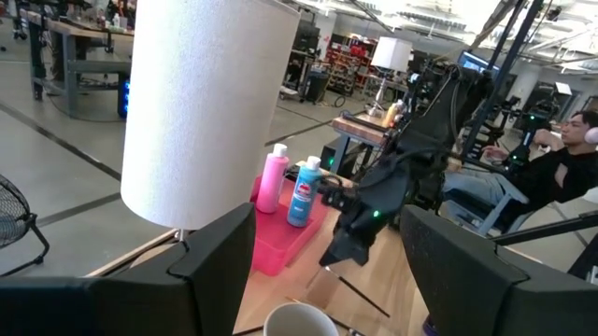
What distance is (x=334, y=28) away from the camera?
5464 mm

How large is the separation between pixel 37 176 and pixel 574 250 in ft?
15.010

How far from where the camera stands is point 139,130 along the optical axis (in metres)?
0.301

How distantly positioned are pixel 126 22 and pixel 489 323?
427.5cm

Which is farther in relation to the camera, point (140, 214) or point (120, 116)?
point (120, 116)

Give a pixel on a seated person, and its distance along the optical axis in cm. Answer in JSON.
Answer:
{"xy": [551, 173], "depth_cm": 172.2}

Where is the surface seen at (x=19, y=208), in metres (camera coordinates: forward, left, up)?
(1.244, 1.171, -0.158)

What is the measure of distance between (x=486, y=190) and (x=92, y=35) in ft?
12.027

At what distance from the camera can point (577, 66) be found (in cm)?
412.7

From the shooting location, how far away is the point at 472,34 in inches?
191.21

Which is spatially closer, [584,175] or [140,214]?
[140,214]

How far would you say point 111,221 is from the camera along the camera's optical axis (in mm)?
1850

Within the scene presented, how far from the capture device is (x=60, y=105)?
3.294 metres

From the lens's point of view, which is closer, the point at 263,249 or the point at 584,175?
the point at 263,249

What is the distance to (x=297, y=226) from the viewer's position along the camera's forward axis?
697mm

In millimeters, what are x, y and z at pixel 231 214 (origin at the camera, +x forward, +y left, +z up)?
(96, 22, -14)

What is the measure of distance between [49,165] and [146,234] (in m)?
1.126

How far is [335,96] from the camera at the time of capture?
233.60 inches
